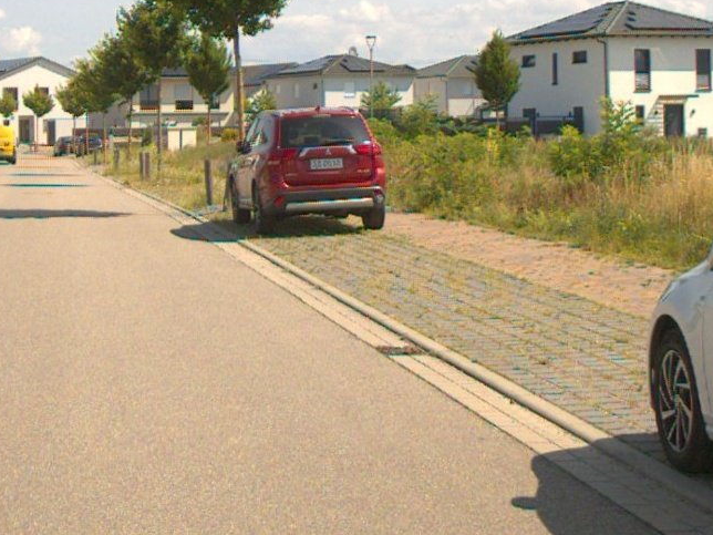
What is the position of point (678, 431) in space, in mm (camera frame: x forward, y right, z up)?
(8650, 1484, -721)

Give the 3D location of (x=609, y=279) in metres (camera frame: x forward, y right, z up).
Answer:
(17.08, 2.33, -0.10)

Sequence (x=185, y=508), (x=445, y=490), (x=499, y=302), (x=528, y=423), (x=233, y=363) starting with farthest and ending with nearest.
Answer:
(x=499, y=302) > (x=233, y=363) > (x=528, y=423) > (x=445, y=490) > (x=185, y=508)

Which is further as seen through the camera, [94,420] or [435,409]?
[435,409]

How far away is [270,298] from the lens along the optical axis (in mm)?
16320

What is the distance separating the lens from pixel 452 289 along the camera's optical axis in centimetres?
1654

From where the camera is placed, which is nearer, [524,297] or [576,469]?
[576,469]

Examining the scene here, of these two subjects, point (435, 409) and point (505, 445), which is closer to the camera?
point (505, 445)

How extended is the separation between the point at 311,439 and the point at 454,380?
241 cm

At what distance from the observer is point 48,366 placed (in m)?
11.6

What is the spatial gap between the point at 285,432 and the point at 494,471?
4.15ft

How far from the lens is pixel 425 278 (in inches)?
701

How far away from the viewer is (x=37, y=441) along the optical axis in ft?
28.9

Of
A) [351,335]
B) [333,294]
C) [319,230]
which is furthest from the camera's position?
[319,230]

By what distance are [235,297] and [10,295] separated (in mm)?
2057

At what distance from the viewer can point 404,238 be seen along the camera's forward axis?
906 inches

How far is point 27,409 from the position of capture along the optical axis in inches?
387

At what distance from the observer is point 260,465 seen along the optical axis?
8320mm

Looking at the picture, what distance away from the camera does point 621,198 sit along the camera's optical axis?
2265 centimetres

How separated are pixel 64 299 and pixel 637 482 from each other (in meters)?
8.60

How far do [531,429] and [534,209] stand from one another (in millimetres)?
14286

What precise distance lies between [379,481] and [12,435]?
204 cm

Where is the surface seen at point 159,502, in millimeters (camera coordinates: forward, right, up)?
(7507, -821, -934)
